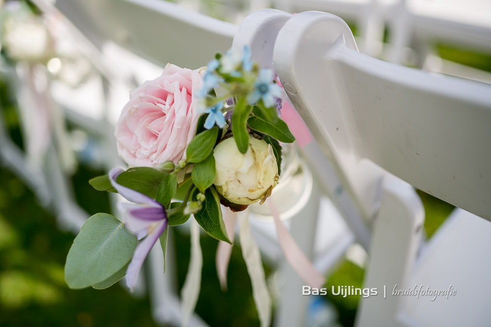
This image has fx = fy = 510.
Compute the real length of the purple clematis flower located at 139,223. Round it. Approx. 7 cm
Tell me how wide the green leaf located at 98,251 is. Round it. Approx. 3 cm
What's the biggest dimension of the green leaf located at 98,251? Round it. Approx. 5 cm
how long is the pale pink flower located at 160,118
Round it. Approx. 8 cm
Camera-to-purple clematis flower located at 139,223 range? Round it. Approx. 29 cm
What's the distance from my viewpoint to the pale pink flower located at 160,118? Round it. Approx. 34 cm
